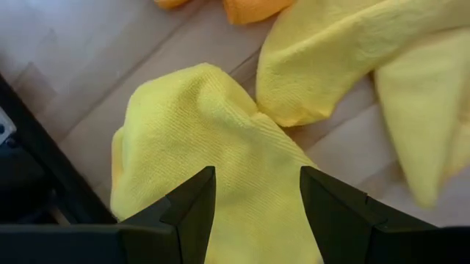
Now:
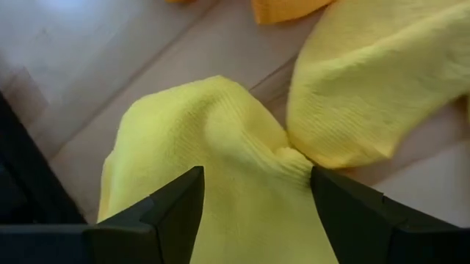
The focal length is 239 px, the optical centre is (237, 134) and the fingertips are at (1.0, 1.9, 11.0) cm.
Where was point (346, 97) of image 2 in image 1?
[295, 75]
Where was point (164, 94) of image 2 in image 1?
[164, 77]
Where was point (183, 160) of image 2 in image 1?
[183, 124]
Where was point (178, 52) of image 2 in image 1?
[169, 48]
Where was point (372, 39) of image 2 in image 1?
[309, 35]
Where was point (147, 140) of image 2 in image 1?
[153, 112]
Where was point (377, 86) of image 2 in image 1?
[315, 67]
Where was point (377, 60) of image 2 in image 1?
[313, 48]
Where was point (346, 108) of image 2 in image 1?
[296, 83]
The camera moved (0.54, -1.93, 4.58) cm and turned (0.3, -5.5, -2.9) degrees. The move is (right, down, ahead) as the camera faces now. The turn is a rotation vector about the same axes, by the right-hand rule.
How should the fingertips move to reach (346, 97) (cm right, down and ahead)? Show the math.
In image 1: (295, 75)
Lens distortion: small
With the camera's turn undone = (295, 75) rotated by (-0.3, 5.5, 2.9) degrees = (323, 78)
Parallax in x = 323 - 346 = -23 px
Pixels from centre = 323 - 237 = 86 px
Depth = (focal length × move right - pixels from centre × move ahead) / parallax = (239 × 0.54 - 86 × 4.58) / (-23) = (129.06 - 393.88) / (-23) = -264.82 / (-23) = 11.5 cm
Right of the camera = (x - centre x) × depth / focal length = (346 - 237) × 11.5 / 239 = 5.2 cm
Down from the camera = (y - centre y) × depth / focal length = (97 - 134) × 11.5 / 239 = -1.8 cm
From the fingertips = (right, down, depth) - fingertips = (5.2, -1.8, 11.5) - (1.0, 1.9, 11.0) = (4.2, -3.7, 0.5) cm
Between the fingers? no
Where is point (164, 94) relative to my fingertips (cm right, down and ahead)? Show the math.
In image 1: (164, 77)
Lens distortion: small
With the camera's turn undone = (164, 77) rotated by (-0.3, 5.5, 2.9) degrees = (191, 77)
Parallax in x = 191 - 164 = 27 px
Pixels from centre = 191 - 237 = -46 px
Depth = (focal length × move right - pixels from centre × move ahead) / parallax = (239 × 0.54 - (-46) × 4.58) / 27 = (129.06 - (-210.68)) / 27 = 339.74 / 27 = 12.6 cm
Right of the camera = (x - centre x) × depth / focal length = (164 - 237) × 12.6 / 239 = -3.8 cm
Down from the camera = (y - centre y) × depth / focal length = (94 - 134) × 12.6 / 239 = -2.1 cm
From the fingertips = (right, down, depth) - fingertips = (-3.8, -2.1, 12.6) - (1.0, 1.9, 11.0) = (-4.8, -4.0, 1.6) cm
Between the fingers? no
